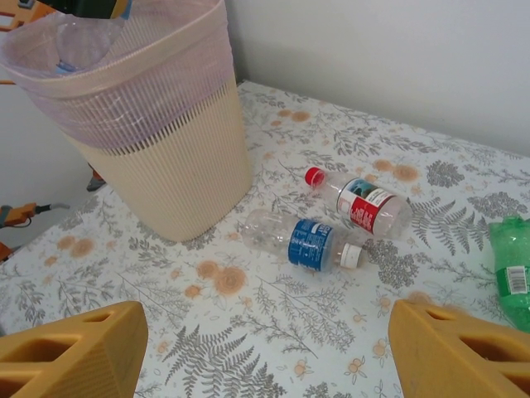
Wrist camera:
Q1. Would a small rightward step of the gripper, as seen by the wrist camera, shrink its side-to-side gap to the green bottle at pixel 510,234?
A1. yes

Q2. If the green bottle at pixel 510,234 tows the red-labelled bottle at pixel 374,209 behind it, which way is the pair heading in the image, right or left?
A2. right

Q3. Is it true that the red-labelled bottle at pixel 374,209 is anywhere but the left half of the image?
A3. yes

